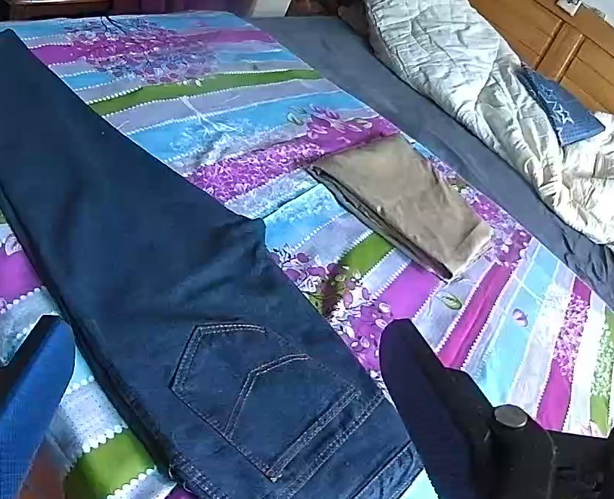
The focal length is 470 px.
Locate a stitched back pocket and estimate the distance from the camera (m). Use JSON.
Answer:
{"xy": [267, 394], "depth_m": 0.436}

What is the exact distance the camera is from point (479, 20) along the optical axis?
1315 millimetres

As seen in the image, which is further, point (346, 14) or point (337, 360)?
point (346, 14)

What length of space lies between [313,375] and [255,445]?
0.105 m

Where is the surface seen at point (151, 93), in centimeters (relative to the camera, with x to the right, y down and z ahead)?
(-26.3, -26.6, 73.0)

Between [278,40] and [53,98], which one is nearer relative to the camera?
[53,98]

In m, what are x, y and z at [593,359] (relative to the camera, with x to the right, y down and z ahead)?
(0.505, 0.204, 0.681)

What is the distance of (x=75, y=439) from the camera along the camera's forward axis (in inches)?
13.03

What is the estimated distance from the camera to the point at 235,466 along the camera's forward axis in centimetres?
36.8

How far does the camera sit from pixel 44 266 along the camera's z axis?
1.378 ft

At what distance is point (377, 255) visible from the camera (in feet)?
2.210

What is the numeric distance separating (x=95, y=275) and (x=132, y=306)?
53 mm

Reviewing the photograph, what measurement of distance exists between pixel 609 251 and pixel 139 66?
1.225m

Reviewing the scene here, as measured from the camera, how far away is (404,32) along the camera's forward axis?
1291mm

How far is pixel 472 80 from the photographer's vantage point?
1.221 m

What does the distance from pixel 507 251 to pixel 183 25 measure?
87.1 centimetres

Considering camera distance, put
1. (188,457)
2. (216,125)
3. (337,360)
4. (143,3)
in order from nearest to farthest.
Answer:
(188,457), (337,360), (216,125), (143,3)

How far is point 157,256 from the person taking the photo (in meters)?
0.495
